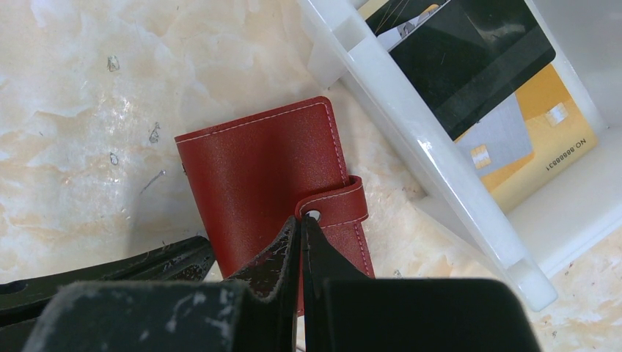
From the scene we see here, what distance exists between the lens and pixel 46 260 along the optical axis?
0.558ft

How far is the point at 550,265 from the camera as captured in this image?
0.458ft

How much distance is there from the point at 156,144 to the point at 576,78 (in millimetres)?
224

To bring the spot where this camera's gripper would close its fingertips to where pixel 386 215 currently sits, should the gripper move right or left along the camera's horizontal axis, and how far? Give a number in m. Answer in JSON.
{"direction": "right", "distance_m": 0.046}

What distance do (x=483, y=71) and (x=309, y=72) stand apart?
84mm

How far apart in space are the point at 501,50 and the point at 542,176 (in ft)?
0.234

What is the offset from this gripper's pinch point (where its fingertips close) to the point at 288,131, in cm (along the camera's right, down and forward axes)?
(-0.7, -4.2, 0.1)

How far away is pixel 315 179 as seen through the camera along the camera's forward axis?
6.10 inches

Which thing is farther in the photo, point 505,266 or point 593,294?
point 593,294

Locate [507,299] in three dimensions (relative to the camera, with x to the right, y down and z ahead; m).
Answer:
(0.021, 0.013, 0.033)

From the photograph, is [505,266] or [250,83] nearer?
[505,266]

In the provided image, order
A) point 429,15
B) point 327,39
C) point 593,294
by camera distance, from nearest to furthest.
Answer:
point 327,39 → point 429,15 → point 593,294

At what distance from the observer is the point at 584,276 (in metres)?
0.191

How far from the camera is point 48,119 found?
157 mm

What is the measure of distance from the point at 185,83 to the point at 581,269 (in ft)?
0.823

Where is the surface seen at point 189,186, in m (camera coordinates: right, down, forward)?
(-0.064, 0.005, 0.167)

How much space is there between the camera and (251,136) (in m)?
0.150

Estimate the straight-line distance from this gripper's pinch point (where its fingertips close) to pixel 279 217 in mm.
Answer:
15

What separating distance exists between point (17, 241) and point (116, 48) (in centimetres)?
11.6

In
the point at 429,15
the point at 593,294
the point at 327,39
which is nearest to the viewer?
the point at 327,39

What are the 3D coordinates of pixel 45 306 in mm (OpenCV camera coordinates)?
(-88, 42, 104)

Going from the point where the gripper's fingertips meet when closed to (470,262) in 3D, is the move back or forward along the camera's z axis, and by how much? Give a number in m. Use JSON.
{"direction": "forward", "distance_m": 0.036}

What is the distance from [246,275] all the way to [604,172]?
0.590ft

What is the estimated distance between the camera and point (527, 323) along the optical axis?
32 mm

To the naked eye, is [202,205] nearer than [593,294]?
Yes

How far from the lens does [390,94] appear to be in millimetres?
87

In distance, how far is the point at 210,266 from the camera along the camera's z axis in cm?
16.6
